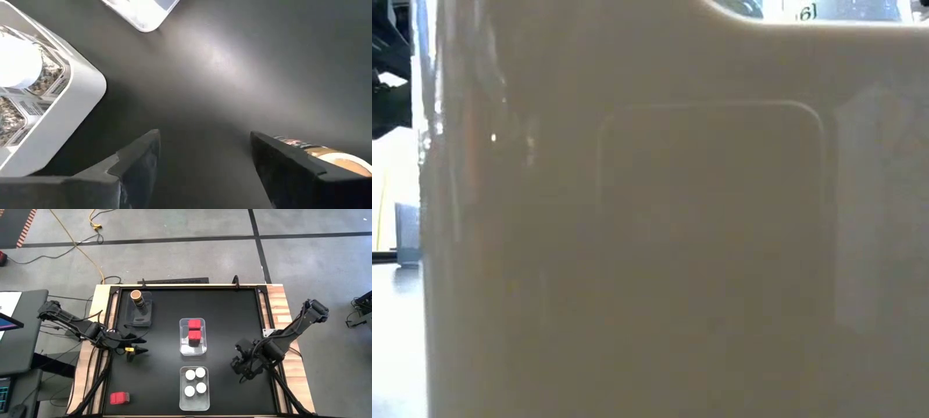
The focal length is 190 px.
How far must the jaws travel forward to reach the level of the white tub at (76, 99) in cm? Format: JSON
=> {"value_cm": 10.4}
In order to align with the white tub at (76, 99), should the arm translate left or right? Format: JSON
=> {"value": "left"}
